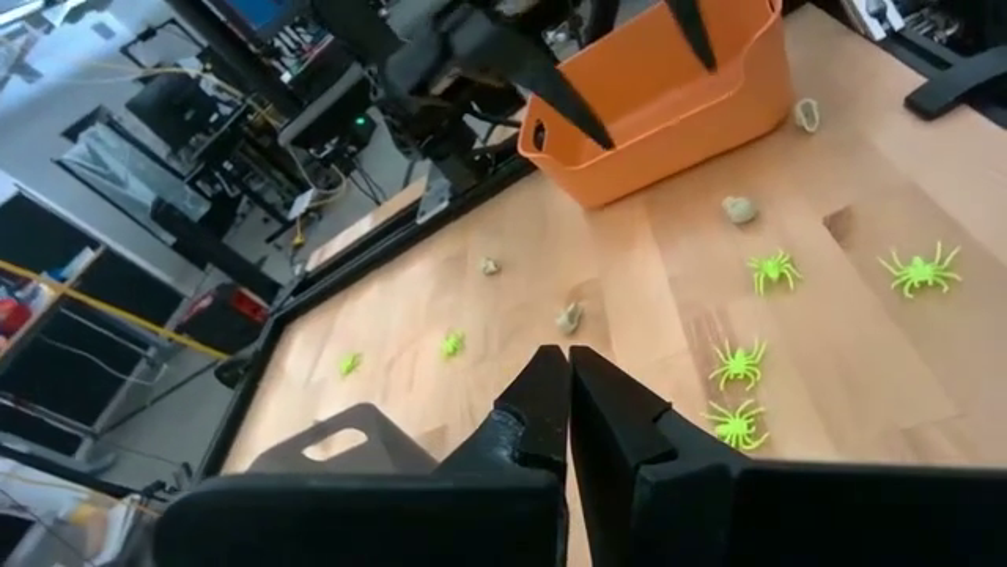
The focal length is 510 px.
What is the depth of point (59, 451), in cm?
323.8
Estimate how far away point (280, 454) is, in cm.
35.7
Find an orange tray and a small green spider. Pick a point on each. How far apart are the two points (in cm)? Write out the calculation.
Orange tray: at (689, 123), depth: about 36.7 cm
Small green spider: at (924, 273), depth: about 23.9 cm
Gap across the image: about 13.0 cm
Depth gap = 36.7 - 23.9 = 12.8 cm
Total distance = sqrt(gap across the image^2 + depth gap^2) = sqrt(13.0^2 + 12.8^2) = 18.2 cm
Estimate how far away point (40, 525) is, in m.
2.293
